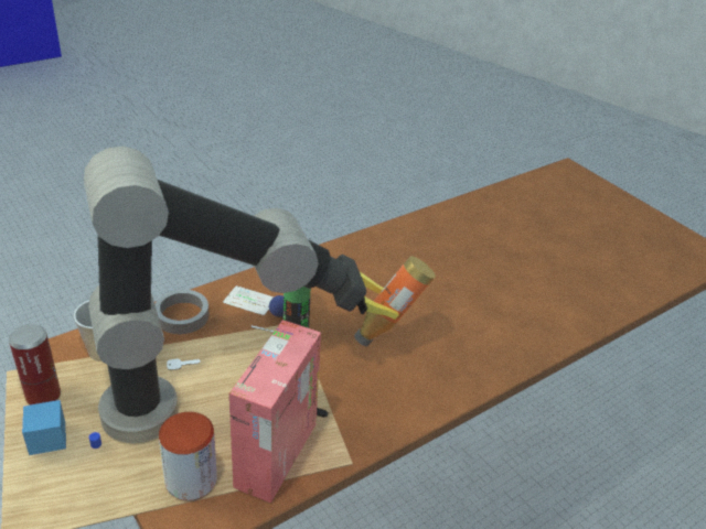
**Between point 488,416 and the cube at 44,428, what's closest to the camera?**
the cube at 44,428

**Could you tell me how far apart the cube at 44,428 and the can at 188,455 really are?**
24 cm

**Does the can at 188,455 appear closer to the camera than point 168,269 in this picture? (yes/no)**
yes

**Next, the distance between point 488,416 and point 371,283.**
113 cm

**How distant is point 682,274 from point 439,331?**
58 cm

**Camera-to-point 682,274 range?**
157 cm

